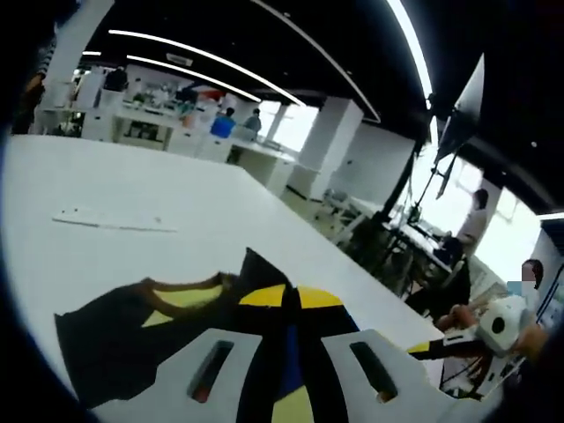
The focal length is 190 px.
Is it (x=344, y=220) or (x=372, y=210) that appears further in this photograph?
(x=344, y=220)

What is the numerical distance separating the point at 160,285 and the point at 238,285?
0.119 m

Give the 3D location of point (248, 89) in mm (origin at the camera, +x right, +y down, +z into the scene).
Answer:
(-1476, -4155, 5536)

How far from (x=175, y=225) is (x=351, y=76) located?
372.7 cm

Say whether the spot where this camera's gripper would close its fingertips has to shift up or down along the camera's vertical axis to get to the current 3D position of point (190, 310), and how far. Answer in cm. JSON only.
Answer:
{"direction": "down", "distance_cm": 7.8}

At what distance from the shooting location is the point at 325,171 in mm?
4166

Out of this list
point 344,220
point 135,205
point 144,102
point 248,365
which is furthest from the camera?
point 144,102

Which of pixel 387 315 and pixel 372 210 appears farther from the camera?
pixel 372 210

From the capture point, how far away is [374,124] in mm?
4371

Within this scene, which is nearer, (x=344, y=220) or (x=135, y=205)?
(x=135, y=205)

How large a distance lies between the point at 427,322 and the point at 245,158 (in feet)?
11.402

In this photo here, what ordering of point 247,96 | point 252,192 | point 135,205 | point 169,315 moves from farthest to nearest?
point 247,96, point 252,192, point 135,205, point 169,315

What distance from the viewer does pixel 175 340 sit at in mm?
135

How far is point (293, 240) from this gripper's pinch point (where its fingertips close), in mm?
377

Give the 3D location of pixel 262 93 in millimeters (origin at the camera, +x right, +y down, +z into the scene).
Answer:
(-979, -3998, 5676)

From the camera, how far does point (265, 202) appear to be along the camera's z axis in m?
0.682

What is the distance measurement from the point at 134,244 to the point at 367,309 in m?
0.463

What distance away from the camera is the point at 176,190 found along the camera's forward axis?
453mm

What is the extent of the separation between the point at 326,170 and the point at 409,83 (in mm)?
2668

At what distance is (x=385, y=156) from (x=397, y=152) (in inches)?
13.73

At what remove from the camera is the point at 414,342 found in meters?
0.255

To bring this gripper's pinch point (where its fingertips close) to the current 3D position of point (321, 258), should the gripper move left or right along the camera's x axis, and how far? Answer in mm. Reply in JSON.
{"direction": "right", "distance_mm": 84}

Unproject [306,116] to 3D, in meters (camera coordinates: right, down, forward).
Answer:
(0.480, -2.677, 5.065)

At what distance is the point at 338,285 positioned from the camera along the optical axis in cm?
38.3

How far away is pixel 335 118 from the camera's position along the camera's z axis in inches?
153.10

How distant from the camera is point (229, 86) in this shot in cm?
516.1

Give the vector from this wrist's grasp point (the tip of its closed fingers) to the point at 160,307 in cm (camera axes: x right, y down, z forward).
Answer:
(-15.3, 7.1, 3.7)
